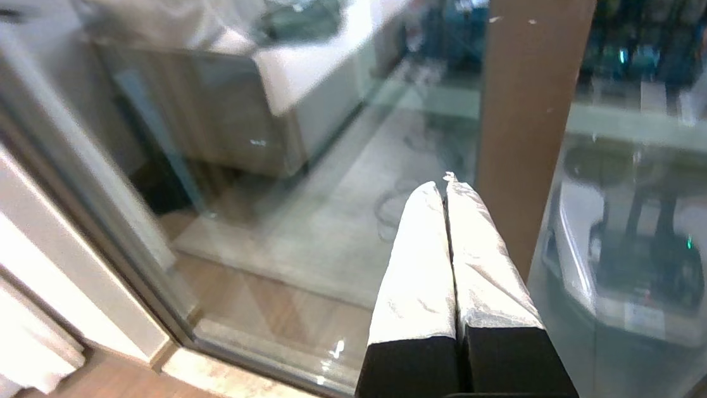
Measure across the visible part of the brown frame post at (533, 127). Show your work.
True size ≈ 7.4 cm
Opposite edges: (480, 118), (564, 133)
Apparent size = √((564 − 480)² + (133 − 118)²) = 85 px
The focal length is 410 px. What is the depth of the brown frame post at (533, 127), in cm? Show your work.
Depth = focal length × true size / apparent size = 410 × 7.4 / 85 = 35.7 cm
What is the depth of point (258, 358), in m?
1.231
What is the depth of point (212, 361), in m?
1.261
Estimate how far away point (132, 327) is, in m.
1.153
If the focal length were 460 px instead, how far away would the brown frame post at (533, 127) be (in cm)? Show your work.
Depth = focal length × true size / apparent size = 460 × 7.4 / 85 = 40.0 cm
